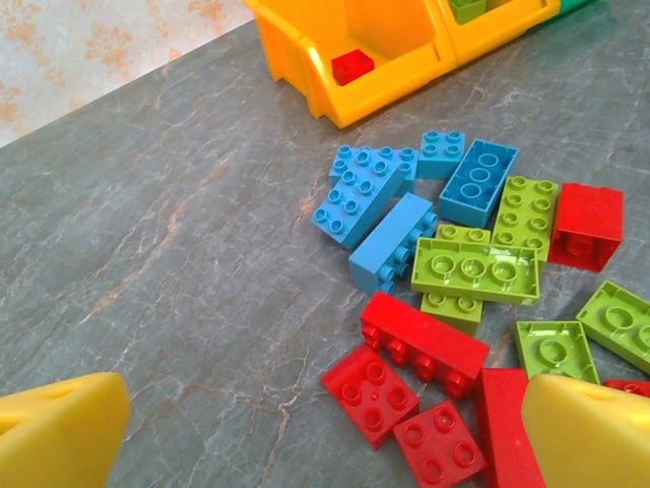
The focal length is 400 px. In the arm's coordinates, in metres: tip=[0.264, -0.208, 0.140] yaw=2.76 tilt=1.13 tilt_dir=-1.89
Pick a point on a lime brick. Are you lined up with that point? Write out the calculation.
Lime brick: at (551, 348)
Spot straight below the gripper: (368, 481)
Offset right in the picture ~ 0.100 m
Offset up in the picture ~ 0.056 m
Picture right, in the arm's axes = (cos(yaw), sin(yaw)) = (cos(2.76), sin(2.76)) = (-0.928, 0.372)
Picture up, in the arm's axes = (-sin(yaw), cos(yaw)) = (-0.372, -0.928)
Move = offset right * picture right + offset up * picture up = 0.100 * (-0.928, 0.372) + 0.056 * (-0.372, -0.928) = (-0.114, -0.015) m
Goal = tip + move = (0.264, -0.208) + (-0.114, -0.015) = (0.150, -0.223) m
Distance to move = sqrt((-0.114)**2 + (-0.015)**2) = 0.115 m
Lined up (within 0.02 m)? 0.115 >= 0.02, so no
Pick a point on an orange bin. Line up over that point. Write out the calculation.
Orange bin: at (413, 40)
Spot straight below the gripper: (368, 481)
Offset right in the picture ~ 0.070 m
Offset up in the picture ~ 0.343 m
Picture right, in the arm's axes = (cos(yaw), sin(yaw)) = (cos(2.76), sin(2.76)) = (-0.928, 0.372)
Picture up, in the arm's axes = (-sin(yaw), cos(yaw)) = (-0.372, -0.928)
Move = offset right * picture right + offset up * picture up = 0.070 * (-0.928, 0.372) + 0.343 * (-0.372, -0.928) = (-0.193, -0.292) m
Goal = tip + move = (0.264, -0.208) + (-0.193, -0.292) = (0.071, -0.500) m
Distance to move = sqrt((-0.193)**2 + (-0.292)**2) = 0.350 m
Lined up before the move (within 0.02 m)? 0.350 >= 0.02, so no
